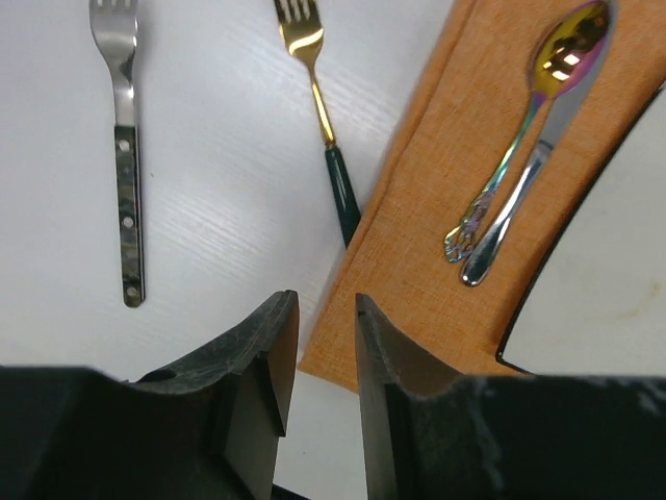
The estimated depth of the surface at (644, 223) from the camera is 26.4 cm.
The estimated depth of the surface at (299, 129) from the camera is 25.1 cm.
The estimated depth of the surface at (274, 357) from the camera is 10.2 cm.
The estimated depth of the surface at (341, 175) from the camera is 25.3 cm.
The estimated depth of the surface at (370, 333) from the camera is 10.0 cm.
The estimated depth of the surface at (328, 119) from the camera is 24.9 cm.
